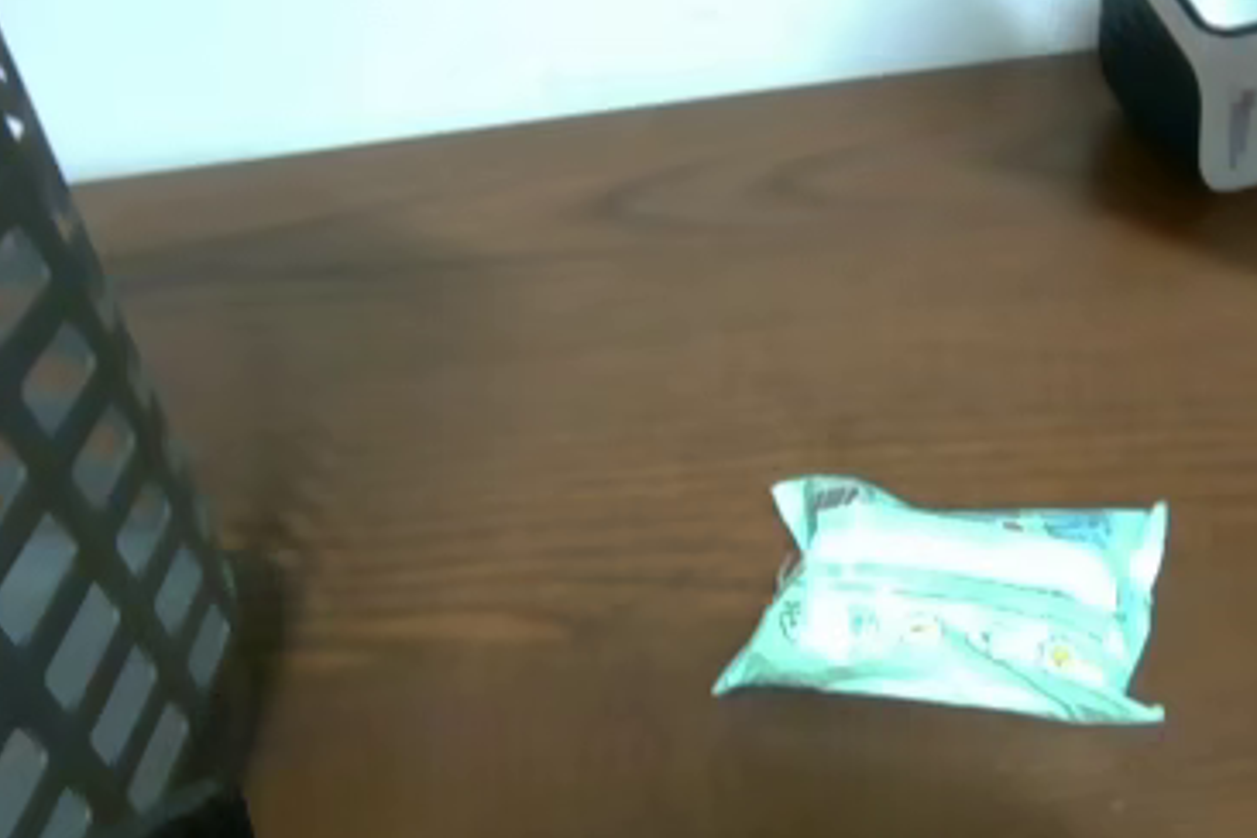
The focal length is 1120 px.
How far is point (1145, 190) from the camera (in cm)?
49.8
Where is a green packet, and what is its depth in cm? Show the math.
Location: (966, 609)
Endpoints: (779, 584), (1149, 616)
Apparent size = sqrt((1149 - 779)^2 + (616 - 584)^2) = 371 px
Actual size ≈ 10.9 cm
Depth = focal length * actual size / apparent size = 1120 * 10.9 / 371 = 32.9 cm
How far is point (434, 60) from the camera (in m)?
0.561
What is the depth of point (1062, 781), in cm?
30.0
